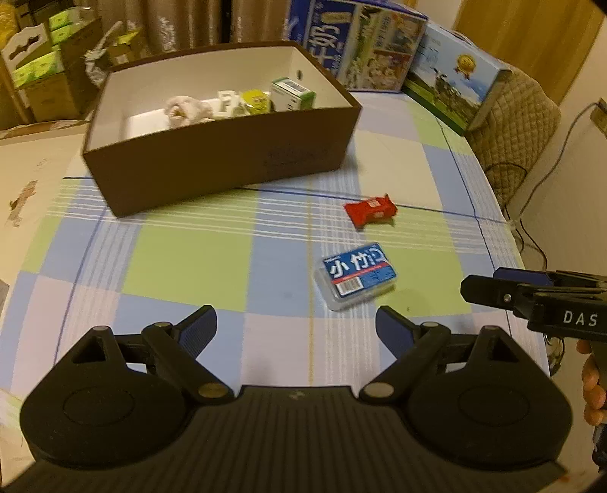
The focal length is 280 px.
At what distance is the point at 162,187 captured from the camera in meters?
0.322

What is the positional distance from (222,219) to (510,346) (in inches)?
13.23

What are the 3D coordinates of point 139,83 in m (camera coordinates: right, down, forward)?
(-0.278, -0.277, 0.388)

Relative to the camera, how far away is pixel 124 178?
0.280 meters

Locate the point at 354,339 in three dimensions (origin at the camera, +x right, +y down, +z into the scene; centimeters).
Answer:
(6.3, 10.7, 29.0)

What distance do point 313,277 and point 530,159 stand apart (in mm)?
947

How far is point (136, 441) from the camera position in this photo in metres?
0.038

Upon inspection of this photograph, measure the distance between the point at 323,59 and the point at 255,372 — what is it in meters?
0.545

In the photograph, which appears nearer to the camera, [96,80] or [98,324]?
[98,324]

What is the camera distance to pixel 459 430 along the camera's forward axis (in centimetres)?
4.1

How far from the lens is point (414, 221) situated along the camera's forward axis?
0.396 meters

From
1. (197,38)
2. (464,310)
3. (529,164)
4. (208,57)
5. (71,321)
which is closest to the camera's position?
(71,321)

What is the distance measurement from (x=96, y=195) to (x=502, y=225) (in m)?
0.690

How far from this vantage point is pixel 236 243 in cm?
33.7

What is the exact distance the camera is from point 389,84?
578mm

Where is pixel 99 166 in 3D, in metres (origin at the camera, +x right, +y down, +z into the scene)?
(-0.217, -0.082, 0.250)

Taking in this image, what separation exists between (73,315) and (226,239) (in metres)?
0.217

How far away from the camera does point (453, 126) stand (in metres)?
0.558

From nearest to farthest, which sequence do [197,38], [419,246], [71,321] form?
[71,321]
[419,246]
[197,38]

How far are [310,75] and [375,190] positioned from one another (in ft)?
0.741

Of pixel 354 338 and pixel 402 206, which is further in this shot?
pixel 402 206

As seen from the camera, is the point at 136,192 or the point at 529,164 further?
the point at 529,164

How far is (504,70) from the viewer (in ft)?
1.321
